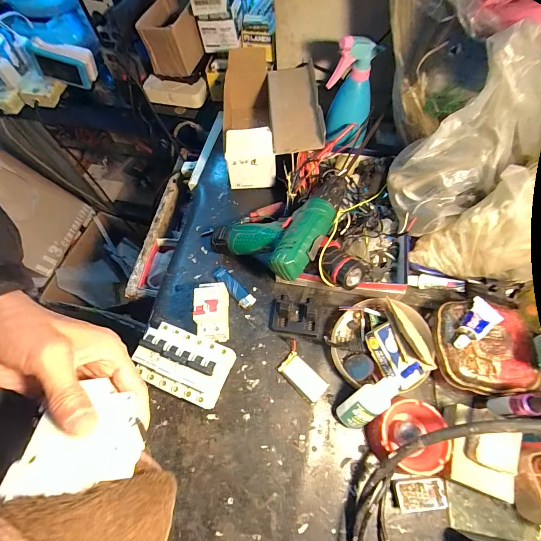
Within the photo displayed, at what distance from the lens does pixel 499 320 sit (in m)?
0.397

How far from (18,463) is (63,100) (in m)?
0.874

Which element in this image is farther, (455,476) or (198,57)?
(198,57)

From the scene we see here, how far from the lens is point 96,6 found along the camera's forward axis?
64.9cm

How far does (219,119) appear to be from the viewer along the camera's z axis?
69.1cm

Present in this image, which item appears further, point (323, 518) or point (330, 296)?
point (330, 296)

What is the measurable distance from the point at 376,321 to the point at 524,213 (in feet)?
0.706

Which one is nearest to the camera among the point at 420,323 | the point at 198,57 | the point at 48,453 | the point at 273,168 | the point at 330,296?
the point at 48,453

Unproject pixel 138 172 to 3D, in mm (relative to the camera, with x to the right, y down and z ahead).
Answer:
(-489, -362, 1144)

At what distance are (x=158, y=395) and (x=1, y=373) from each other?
21.7 cm

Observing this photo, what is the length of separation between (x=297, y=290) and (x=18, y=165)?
3.330 ft

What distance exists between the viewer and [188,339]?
417 mm

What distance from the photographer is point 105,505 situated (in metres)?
0.184

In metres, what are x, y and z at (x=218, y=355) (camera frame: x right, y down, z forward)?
(-0.067, 0.109, 0.398)

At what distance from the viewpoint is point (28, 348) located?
8.37 inches

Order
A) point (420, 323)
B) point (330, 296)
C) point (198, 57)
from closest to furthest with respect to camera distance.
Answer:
1. point (420, 323)
2. point (330, 296)
3. point (198, 57)

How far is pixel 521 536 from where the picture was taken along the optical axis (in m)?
0.346

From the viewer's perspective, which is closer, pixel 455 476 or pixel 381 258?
pixel 455 476

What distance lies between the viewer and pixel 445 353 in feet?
1.302

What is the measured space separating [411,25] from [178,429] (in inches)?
24.21

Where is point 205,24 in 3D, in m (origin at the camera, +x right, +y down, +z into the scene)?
(-0.129, -0.491, 0.614)

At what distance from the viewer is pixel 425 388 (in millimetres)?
431

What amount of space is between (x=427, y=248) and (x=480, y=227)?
7.8cm
